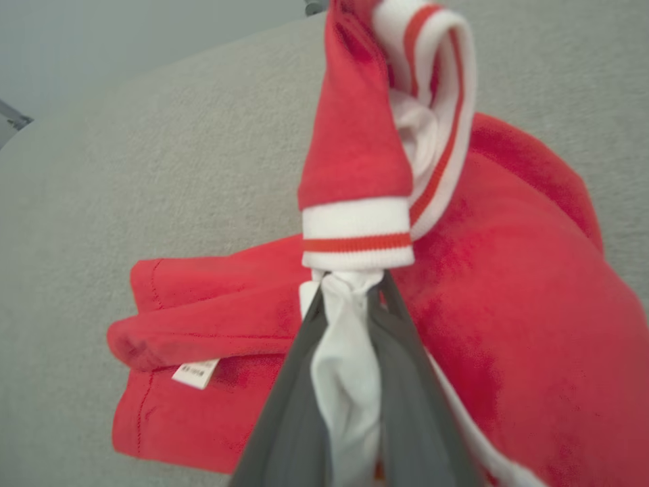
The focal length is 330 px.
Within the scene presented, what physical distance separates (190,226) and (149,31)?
50.2cm

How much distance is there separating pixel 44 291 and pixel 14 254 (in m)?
0.090

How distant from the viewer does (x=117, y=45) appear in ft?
1.958

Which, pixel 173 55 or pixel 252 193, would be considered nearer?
pixel 252 193

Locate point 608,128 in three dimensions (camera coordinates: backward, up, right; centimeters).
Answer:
(-17.2, 6.4, 15.7)

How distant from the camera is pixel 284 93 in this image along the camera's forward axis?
28.0 cm

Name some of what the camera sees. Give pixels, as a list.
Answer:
- striped cuff (357, 241)

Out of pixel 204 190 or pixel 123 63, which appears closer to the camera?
pixel 204 190

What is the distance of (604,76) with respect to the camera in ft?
0.608

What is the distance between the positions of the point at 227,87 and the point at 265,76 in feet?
0.136

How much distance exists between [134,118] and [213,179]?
0.609 feet

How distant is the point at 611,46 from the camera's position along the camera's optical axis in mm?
192

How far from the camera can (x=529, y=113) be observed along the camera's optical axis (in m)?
0.192

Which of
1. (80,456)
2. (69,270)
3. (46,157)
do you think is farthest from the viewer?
(46,157)

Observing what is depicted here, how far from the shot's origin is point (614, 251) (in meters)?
0.149

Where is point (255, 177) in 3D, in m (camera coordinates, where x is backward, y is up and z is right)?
(-0.248, 0.049, -0.050)

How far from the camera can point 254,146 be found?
26.3cm

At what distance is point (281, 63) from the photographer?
0.991 feet
